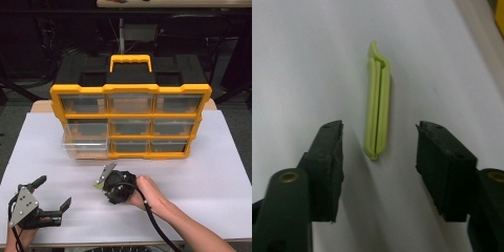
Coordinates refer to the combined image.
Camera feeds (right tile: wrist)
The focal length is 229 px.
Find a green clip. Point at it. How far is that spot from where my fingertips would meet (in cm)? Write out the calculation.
Where the fingertips would meet: pixel (379, 139), depth ≈ 11.2 cm
Green clip: pixel (377, 100), depth ≈ 12.5 cm
Forward = object depth - fingertip depth = 12.5 - 11.2 = 1.3 cm
Right of the fingertips ≈ 0.0 cm
Down from the fingertips ≈ -2.0 cm
Distance = √(forward² + right² + down²) = √(1.3² + 0.0² + (-2.0)²) = 2.4 cm
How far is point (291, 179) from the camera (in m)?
0.068
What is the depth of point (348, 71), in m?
0.138
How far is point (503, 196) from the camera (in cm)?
6.0
